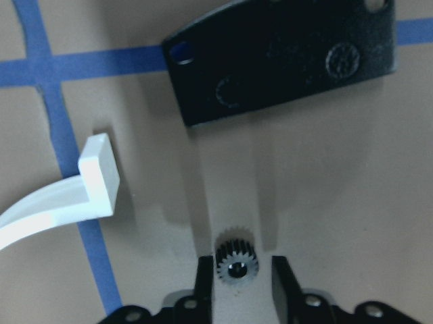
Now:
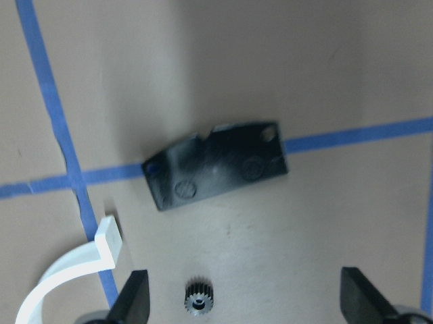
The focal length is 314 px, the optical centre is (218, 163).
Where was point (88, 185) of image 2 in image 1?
[64, 82]
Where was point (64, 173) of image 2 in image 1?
[23, 58]
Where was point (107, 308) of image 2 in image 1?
[92, 283]
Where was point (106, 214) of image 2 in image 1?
[95, 132]
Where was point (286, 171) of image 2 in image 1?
[392, 70]
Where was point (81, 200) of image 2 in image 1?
[51, 109]
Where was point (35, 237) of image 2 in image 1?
out of view
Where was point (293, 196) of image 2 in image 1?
[382, 117]
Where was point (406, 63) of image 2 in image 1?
out of view
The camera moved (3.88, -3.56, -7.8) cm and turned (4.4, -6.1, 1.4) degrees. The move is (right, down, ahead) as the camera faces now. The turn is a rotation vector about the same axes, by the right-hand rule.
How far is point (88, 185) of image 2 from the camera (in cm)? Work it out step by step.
In image 1: (64, 82)
Lens distortion: small
Corrected for the turn = (64, 82) rotated by (-4.4, 6.1, -1.4) degrees = (104, 113)
Disparity in y = 113 − 185 = -72 px
Pixels from centre = 113 − 163 = -50 px
Depth = (focal length × move down − pixels from centre × move ahead) ÷ disparity = (314 × (-3.56) − (-50) × (-7.8)) ÷ (-72) = (-1117.84 − 390) ÷ (-72) = -1507.84 ÷ (-72) = 20.9 cm
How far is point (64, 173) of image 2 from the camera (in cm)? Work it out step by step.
In image 1: (23, 58)
Lens distortion: small
Corrected for the turn = (23, 58) rotated by (-4.4, 6.1, -1.4) degrees = (68, 93)
Disparity in y = 93 − 173 = -80 px
Pixels from centre = 93 − 163 = -70 px
Depth = (focal length × move down − pixels from centre × move ahead) ÷ disparity = (314 × (-3.56) − (-70) × (-7.8)) ÷ (-80) = (-1117.84 − 546) ÷ (-80) = -1663.84 ÷ (-80) = 20.8 cm
